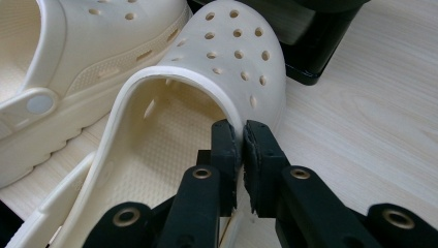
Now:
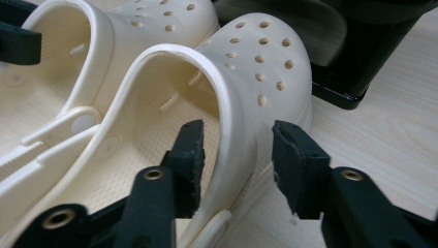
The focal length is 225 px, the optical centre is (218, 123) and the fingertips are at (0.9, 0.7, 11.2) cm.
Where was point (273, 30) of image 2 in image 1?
[243, 19]
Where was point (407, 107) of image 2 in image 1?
[358, 83]
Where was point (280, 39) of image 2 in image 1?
[252, 29]
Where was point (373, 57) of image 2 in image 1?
[326, 39]
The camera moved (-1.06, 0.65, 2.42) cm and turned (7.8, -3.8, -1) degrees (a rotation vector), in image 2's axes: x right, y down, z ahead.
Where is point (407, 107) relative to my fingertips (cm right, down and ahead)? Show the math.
In image 1: (358, 83)
Lens distortion: small
Corrected for the turn = (358, 83) rotated by (-7.8, 3.8, 1) degrees = (378, 116)
Parallax in x = 378 - 407 = -29 px
Pixels from centre = 378 - 218 = 160 px
Depth = (focal length * move right - pixels from centre * move ahead) / parallax = (225 * (-1.06) - 160 * 2.42) / (-29) = (-238.5 - 387.2) / (-29) = -625.7 / (-29) = 21.6 cm
Right of the camera ~ 18.3 cm
Down from the camera ~ -1.5 cm
Offset = (right, down, depth) - fingertips = (18.3, -1.5, 21.6) - (0.9, 0.7, 11.2) = (17.4, -2.2, 10.4) cm
Between the fingers? no
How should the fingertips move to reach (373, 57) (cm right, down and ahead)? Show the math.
In image 1: (326, 39)
Lens distortion: small
Corrected for the turn = (326, 39) rotated by (-7.8, 3.8, 1) degrees = (341, 72)
Parallax in x = 341 - 373 = -32 px
Pixels from centre = 341 - 218 = 123 px
Depth = (focal length * move right - pixels from centre * move ahead) / parallax = (225 * (-1.06) - 123 * 2.42) / (-32) = (-238.5 - 297.66) / (-32) = -536.16 / (-32) = 16.8 cm
Right of the camera = (x - centre x) * depth / focal length = (373 - 218) * 16.8 / 225 = 11.6 cm
Down from the camera = (y - centre y) * depth / focal length = (57 - 123) * 16.8 / 225 = -4.9 cm
Offset = (right, down, depth) - fingertips = (11.6, -4.9, 16.8) - (0.9, 0.7, 11.2) = (10.7, -5.6, 5.6) cm
Between the fingers? no
